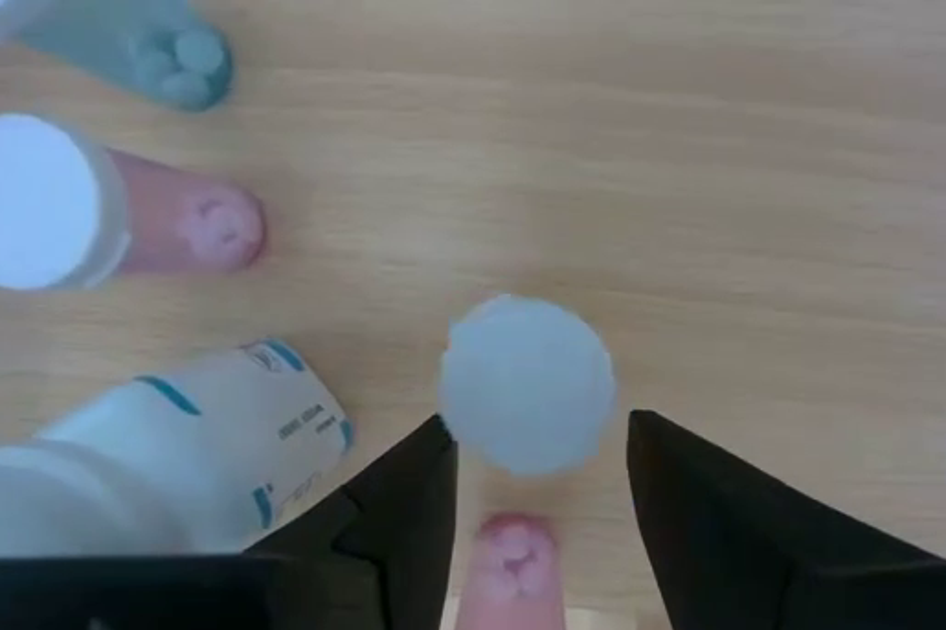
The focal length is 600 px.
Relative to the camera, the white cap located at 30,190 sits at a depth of 3.5 inches.
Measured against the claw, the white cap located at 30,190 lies left.
